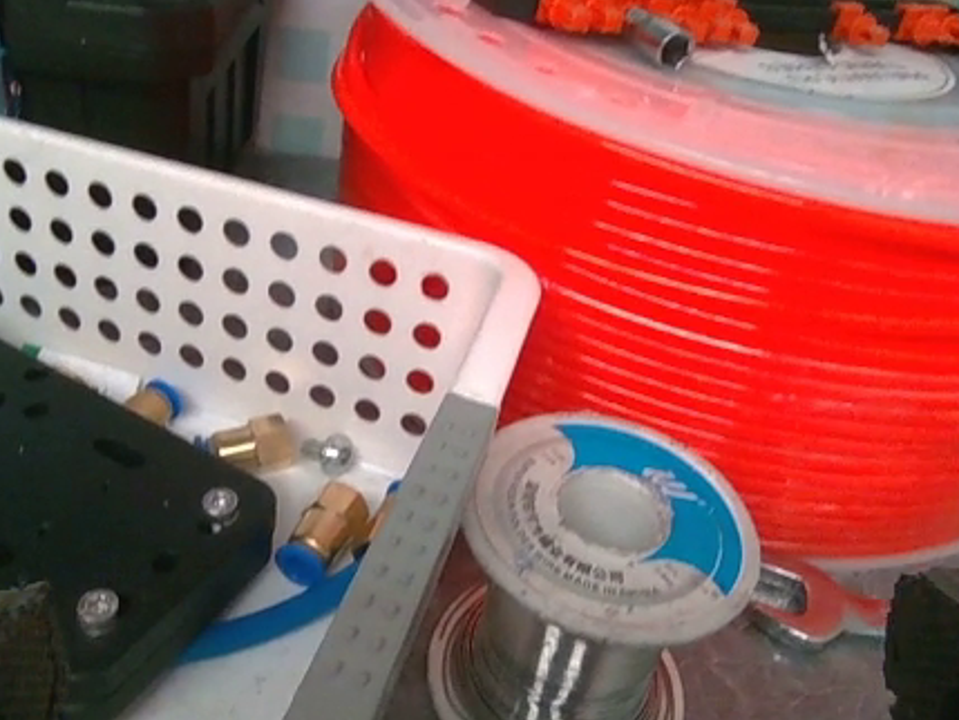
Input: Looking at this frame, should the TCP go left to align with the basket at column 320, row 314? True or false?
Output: true
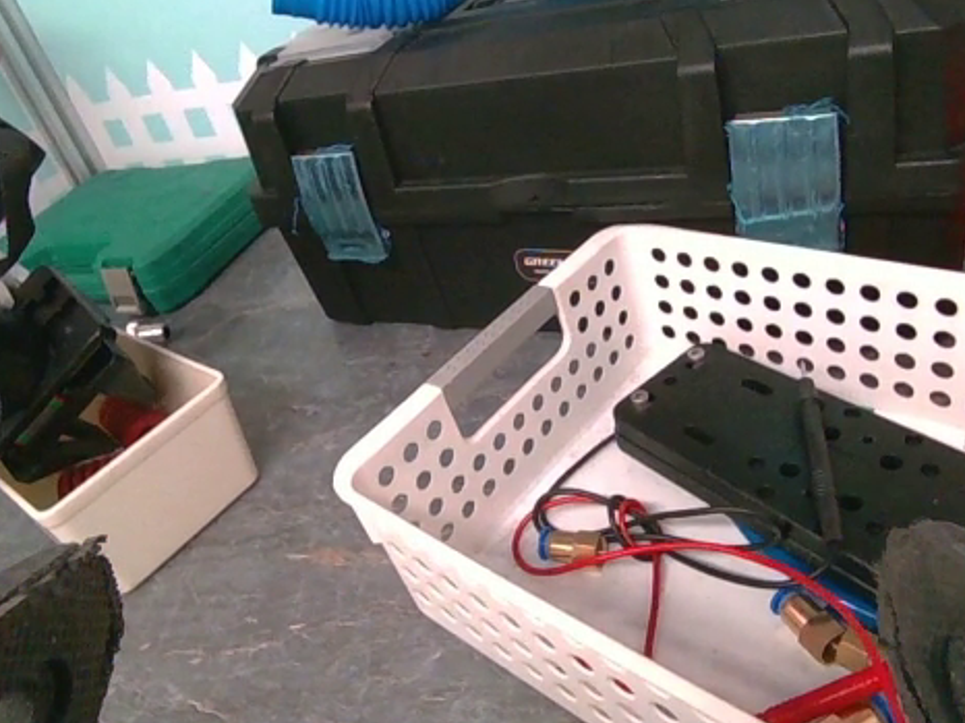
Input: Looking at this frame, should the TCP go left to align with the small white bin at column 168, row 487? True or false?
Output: true
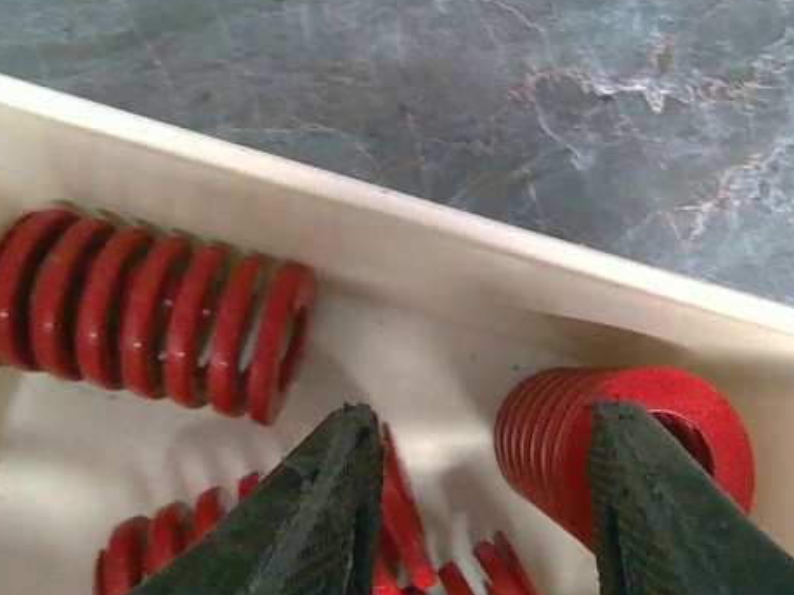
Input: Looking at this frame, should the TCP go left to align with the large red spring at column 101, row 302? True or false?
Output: true
